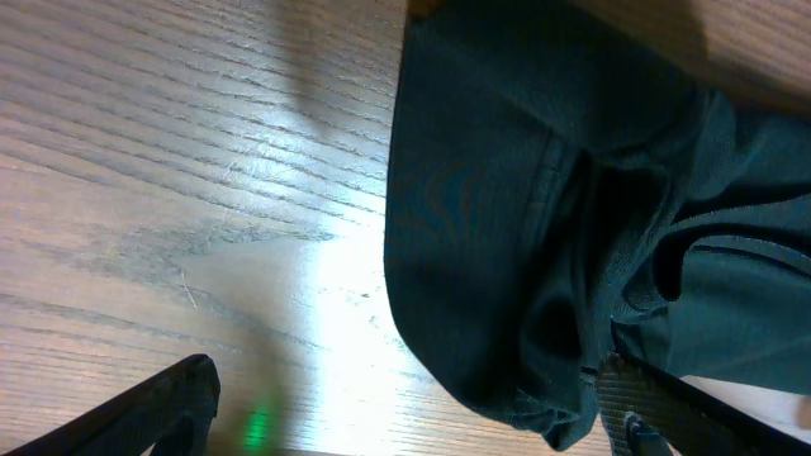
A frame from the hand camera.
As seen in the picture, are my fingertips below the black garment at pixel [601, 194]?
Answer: Yes
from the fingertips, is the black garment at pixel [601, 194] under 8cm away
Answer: No
